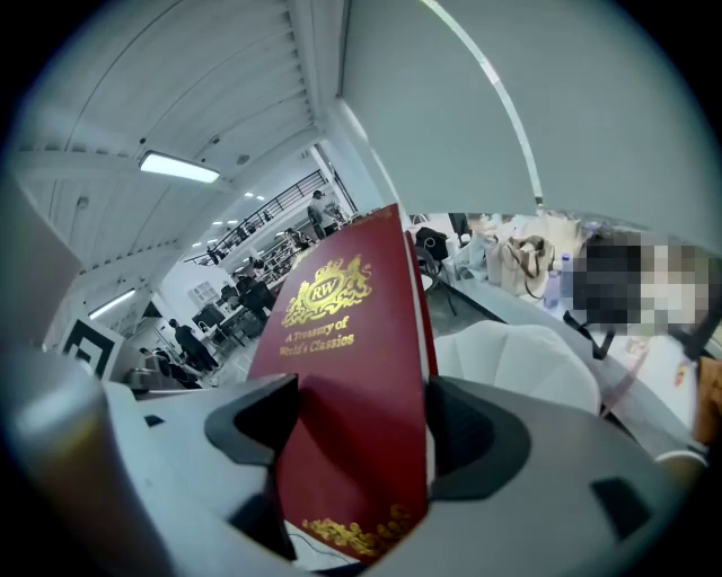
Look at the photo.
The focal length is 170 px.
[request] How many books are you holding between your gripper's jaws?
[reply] You can see one book held between the jaws.
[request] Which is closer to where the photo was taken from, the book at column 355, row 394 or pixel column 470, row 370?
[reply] The book at column 355, row 394 is the nearer one.
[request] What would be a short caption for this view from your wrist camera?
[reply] Gripper holding an item in a busy workspace
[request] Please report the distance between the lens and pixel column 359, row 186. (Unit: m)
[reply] 2.498 meters, roughly.
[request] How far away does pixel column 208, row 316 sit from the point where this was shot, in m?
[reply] Looks like 3.589 meters.
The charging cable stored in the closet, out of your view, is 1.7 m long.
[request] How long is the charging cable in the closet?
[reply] 1.7 m
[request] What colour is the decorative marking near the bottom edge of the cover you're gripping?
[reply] Gold
